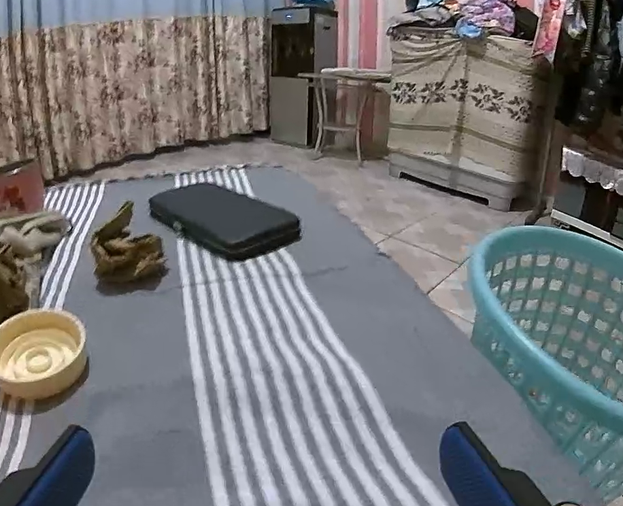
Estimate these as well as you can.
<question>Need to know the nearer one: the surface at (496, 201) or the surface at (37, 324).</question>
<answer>the surface at (37, 324)</answer>
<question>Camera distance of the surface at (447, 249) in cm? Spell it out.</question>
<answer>one hundred fifty-one centimetres</answer>
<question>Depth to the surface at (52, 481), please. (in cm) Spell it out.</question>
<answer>seven centimetres</answer>
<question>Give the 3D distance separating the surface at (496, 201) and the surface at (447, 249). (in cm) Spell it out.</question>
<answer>sixty-eight centimetres</answer>
